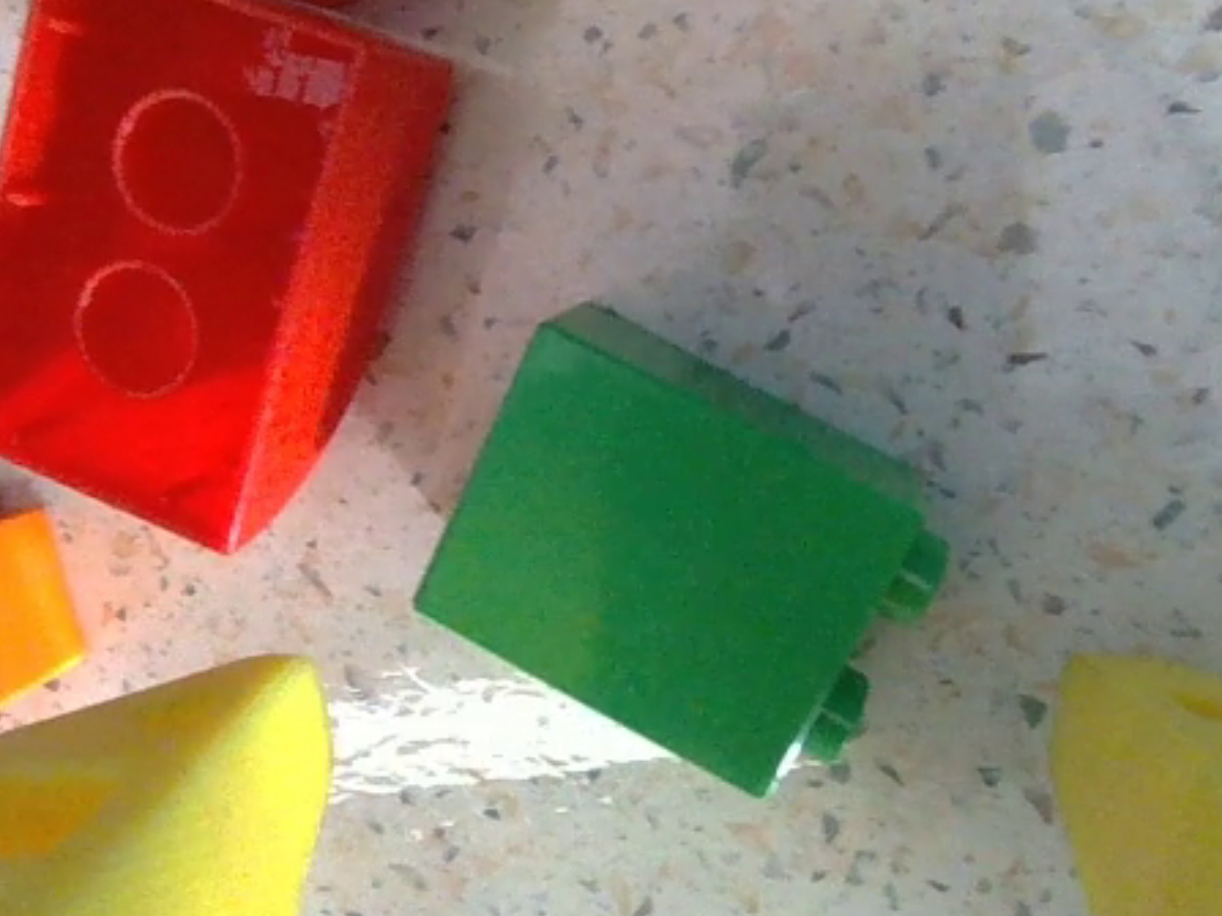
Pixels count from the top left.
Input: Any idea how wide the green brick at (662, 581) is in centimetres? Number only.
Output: 3.9
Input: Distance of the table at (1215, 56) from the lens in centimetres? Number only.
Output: 9.8
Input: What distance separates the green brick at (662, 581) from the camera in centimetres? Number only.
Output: 9.8
